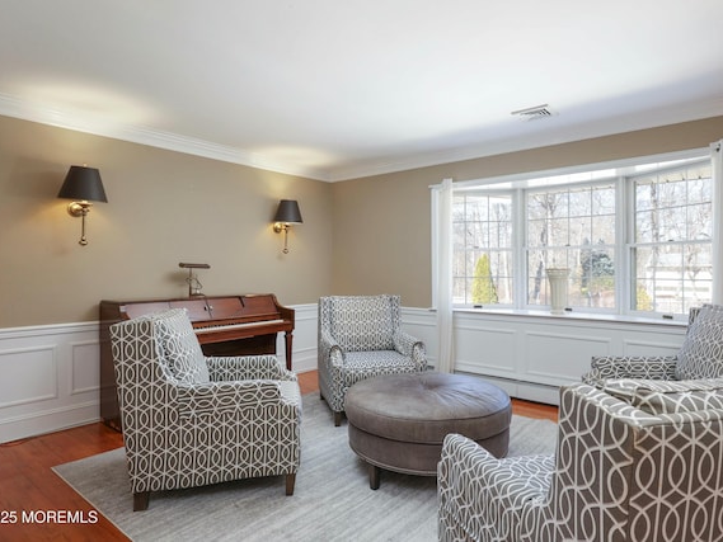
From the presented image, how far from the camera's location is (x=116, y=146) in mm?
3747

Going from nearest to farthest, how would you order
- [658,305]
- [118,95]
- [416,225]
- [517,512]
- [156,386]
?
[517,512] < [156,386] < [118,95] < [658,305] < [416,225]

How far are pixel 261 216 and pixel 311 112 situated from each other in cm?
171

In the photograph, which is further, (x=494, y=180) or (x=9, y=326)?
(x=494, y=180)

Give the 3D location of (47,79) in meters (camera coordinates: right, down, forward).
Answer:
(-2.05, -1.25, 2.90)

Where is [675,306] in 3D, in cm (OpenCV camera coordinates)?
(271, 31, 362)

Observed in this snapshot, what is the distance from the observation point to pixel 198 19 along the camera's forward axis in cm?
217

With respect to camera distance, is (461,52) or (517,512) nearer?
(517,512)

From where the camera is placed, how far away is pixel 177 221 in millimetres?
4151

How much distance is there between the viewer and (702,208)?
3.46 metres

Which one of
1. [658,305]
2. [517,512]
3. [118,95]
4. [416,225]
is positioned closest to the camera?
[517,512]

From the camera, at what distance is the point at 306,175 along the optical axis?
5314 millimetres

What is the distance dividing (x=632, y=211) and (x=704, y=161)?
0.69 meters

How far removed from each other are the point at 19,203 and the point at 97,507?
2.29 m

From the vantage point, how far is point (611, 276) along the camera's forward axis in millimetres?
4033

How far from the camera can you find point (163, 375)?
221 centimetres

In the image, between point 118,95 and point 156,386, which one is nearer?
point 156,386

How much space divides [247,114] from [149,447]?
2.50m

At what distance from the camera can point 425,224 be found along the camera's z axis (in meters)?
4.70

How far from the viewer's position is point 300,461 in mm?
2633

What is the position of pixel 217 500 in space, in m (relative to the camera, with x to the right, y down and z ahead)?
(-0.76, 1.22, 2.32)

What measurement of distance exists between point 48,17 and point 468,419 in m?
2.95

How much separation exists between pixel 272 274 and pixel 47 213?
214 centimetres
